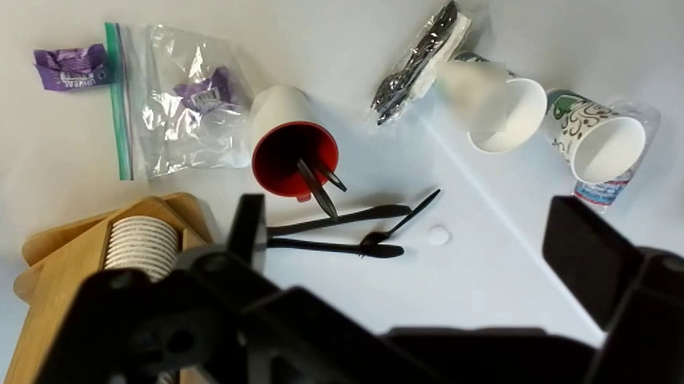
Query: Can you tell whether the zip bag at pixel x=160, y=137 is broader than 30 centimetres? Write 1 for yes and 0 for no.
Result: 0
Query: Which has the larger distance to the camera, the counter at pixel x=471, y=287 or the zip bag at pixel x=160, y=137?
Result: I think the counter.
